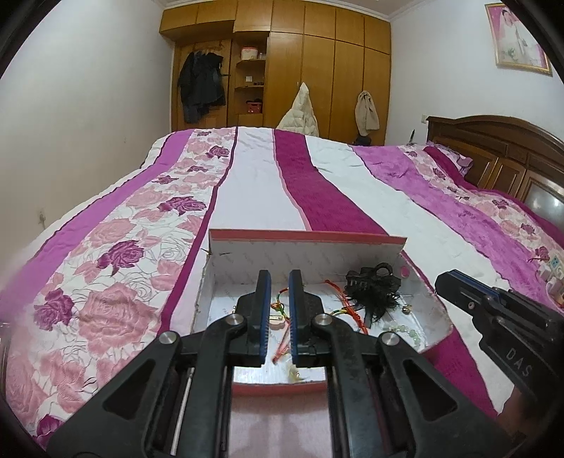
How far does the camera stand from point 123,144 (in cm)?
166.1

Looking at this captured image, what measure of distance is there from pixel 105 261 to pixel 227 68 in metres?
3.05

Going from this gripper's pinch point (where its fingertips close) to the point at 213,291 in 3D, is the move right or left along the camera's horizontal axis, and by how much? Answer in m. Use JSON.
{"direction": "left", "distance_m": 0.086}

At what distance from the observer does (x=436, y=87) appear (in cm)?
135.2

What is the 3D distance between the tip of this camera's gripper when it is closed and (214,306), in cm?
15.5

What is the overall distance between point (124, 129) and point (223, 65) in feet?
5.32

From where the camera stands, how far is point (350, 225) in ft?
1.54

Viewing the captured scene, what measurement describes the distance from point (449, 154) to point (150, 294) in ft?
5.98

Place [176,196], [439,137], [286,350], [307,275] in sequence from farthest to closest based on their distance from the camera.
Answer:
[439,137] → [176,196] → [307,275] → [286,350]

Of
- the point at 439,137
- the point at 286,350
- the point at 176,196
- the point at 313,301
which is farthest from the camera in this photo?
the point at 439,137

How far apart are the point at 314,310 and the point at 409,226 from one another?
508 mm

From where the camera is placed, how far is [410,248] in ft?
1.27

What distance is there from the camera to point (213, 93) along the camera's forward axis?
238.8 centimetres

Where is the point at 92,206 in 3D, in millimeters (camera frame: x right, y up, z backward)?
(-534, 51, -451)

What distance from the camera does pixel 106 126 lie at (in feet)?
4.39

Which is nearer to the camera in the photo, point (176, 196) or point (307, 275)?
point (307, 275)

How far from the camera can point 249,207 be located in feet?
1.66

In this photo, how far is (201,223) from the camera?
40.8 centimetres

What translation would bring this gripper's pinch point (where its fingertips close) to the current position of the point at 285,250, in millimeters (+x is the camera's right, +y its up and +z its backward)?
(9, 2, -138)

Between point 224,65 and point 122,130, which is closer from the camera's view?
point 122,130

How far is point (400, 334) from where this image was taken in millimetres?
216

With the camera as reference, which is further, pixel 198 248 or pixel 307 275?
pixel 198 248

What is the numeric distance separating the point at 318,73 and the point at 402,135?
3.976 ft

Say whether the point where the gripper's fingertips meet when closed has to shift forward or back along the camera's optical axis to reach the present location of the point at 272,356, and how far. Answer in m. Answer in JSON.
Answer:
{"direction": "forward", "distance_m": 0.062}

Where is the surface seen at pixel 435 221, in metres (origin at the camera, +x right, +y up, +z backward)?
(0.471, 0.008, -0.523)

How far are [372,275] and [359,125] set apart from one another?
2555mm

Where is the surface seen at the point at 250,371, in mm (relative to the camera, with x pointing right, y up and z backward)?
(-28, -144, -175)
